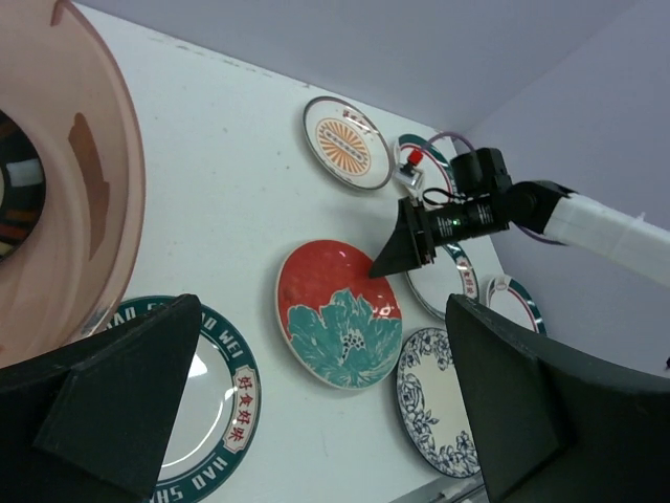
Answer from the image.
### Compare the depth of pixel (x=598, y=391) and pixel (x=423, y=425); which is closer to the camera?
That would be pixel (x=598, y=391).

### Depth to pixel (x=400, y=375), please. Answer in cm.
58.6 cm or so.

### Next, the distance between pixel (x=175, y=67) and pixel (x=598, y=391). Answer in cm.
About 65.1 cm apart.

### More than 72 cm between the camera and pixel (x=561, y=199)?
No.

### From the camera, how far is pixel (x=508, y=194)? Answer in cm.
Somewhere near 52.6 cm.

